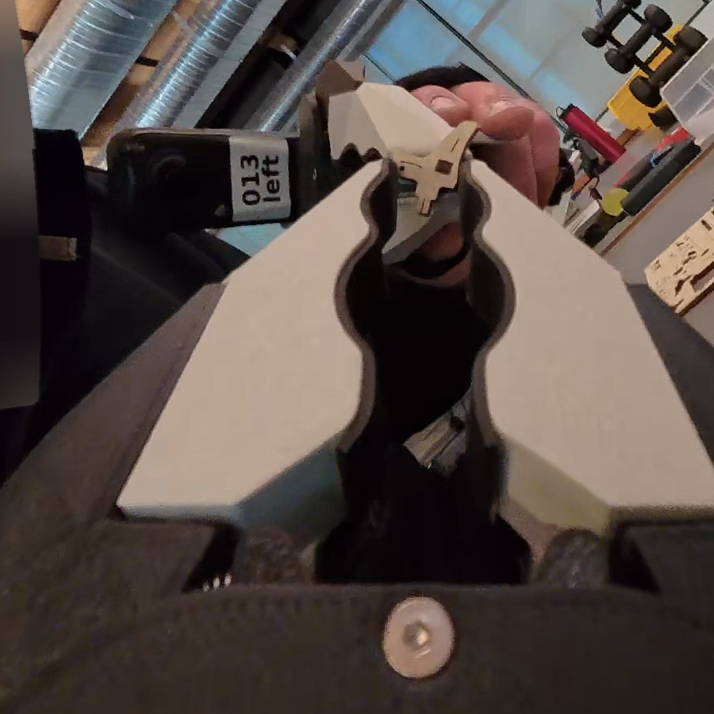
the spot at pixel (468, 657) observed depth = 0.055 meters.
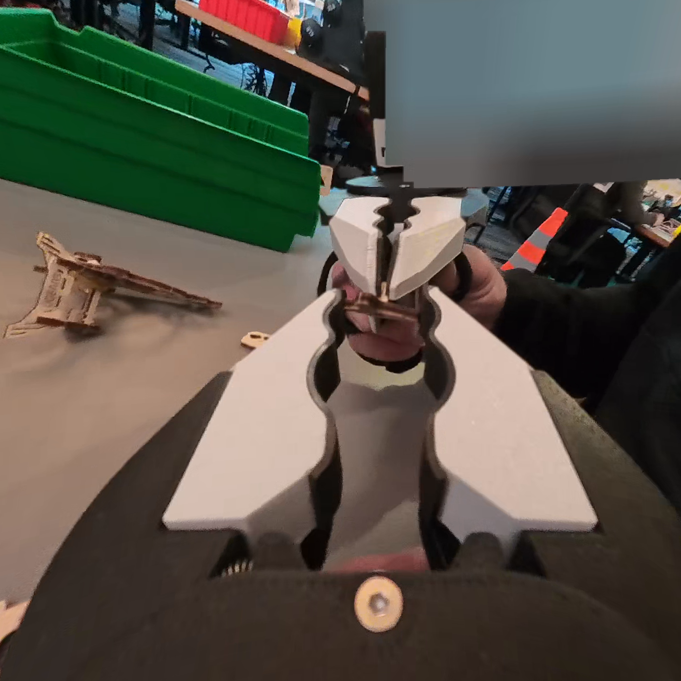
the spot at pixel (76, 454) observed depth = 0.201 meters.
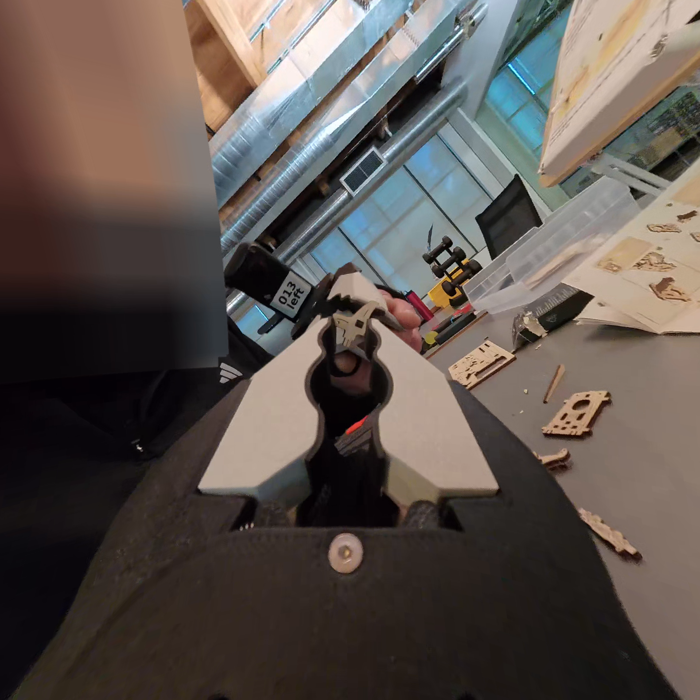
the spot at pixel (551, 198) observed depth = 4.424 meters.
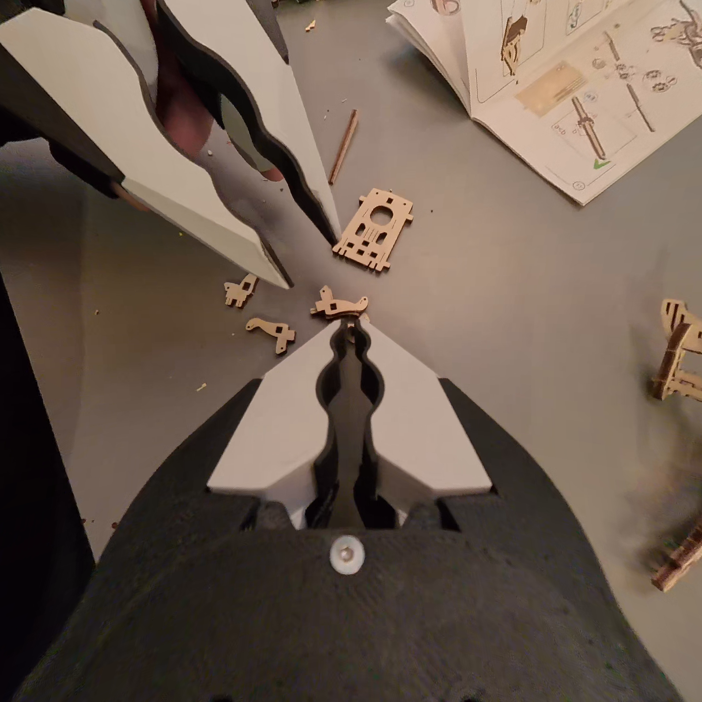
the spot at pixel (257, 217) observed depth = 0.181 meters.
